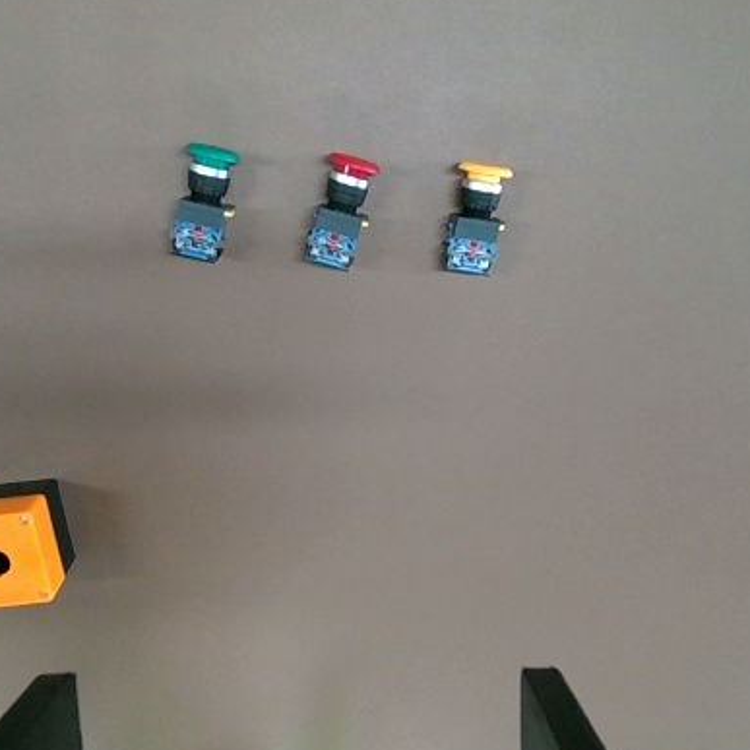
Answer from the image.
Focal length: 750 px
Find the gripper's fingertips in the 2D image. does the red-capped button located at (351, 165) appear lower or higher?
Higher.
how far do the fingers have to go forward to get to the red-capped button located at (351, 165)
37.8 cm.
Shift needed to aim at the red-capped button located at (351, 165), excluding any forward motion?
1.6 cm to the right; 18.6 cm up.
